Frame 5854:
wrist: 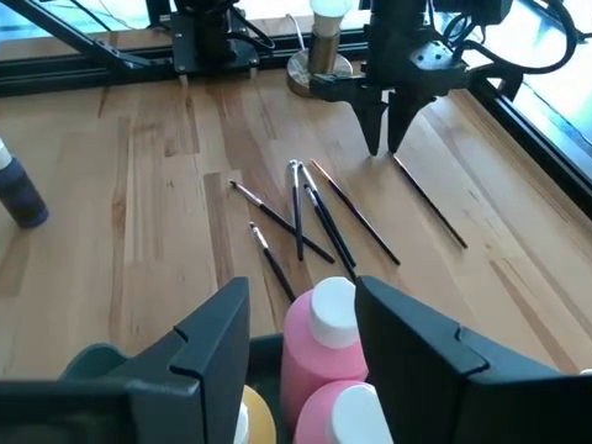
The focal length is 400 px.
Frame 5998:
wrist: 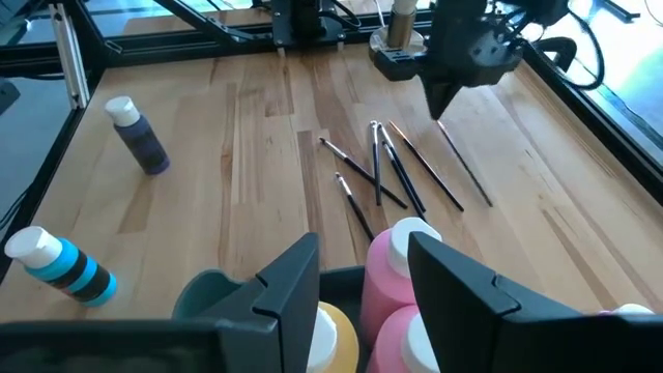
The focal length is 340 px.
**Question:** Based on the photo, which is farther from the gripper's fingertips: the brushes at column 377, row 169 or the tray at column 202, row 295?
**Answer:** brushes

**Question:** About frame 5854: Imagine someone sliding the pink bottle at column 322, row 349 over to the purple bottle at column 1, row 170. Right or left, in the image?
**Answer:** left

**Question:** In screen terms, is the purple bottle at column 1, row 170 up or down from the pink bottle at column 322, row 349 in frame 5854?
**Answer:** up

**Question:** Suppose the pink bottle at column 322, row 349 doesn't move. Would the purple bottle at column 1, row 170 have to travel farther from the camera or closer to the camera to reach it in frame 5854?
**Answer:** closer

